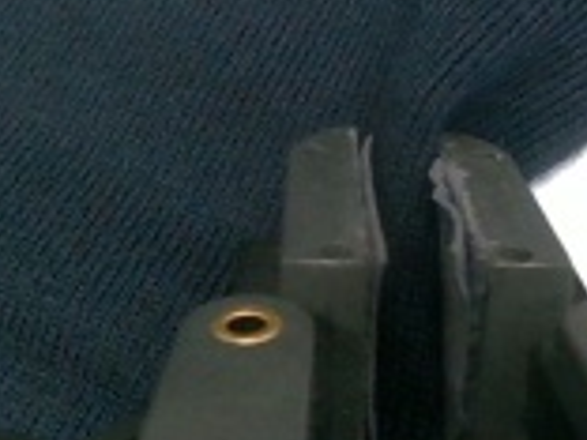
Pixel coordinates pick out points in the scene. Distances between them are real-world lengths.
The distance of the point at (141,220) from the point at (280,122) is about 3cm.
The point at (92,287) lies at roughly 13cm from the camera.
Checking the point at (333,250) against the point at (280,122), the farther from the camera turns out to be the point at (280,122).
The camera is separated from the point at (287,114) by 13cm.
The picture puts the point at (427,47) at a depth of 12cm.
